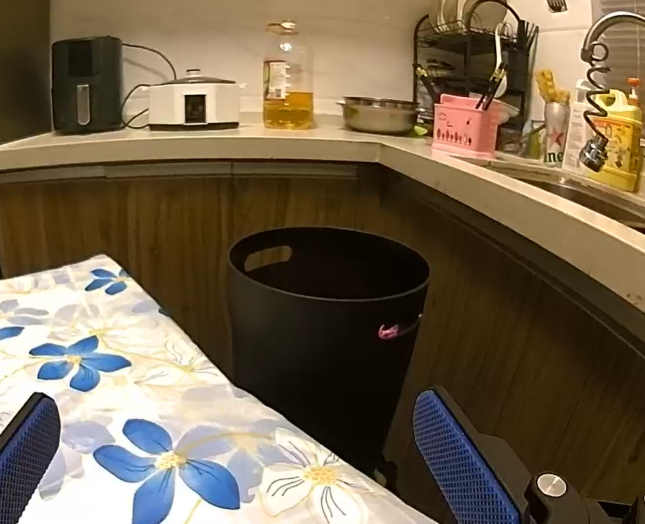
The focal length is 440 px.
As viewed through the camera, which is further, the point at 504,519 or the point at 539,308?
the point at 539,308

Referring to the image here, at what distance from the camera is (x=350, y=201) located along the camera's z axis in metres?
1.051

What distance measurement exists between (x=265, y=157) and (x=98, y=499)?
32.61 inches

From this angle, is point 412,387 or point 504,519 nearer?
point 504,519

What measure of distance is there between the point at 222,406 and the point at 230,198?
0.707 m

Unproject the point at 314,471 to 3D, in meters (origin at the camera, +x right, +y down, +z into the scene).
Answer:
(-0.001, 0.150, 0.291)

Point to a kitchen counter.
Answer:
(459, 162)

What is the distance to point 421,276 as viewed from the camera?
19.33 inches

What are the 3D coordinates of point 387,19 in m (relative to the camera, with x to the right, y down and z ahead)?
(0.277, -0.884, 1.428)

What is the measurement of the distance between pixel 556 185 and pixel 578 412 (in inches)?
27.53

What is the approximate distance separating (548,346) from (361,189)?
0.657 metres

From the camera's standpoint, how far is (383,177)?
104.2 cm

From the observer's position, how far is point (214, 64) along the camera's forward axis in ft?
4.428

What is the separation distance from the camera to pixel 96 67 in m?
1.078

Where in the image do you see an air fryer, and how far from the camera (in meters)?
[86,85], 1.044 meters

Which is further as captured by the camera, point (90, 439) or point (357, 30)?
point (357, 30)

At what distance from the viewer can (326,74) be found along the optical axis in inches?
57.21

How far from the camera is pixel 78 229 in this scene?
920mm

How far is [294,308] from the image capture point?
0.384m
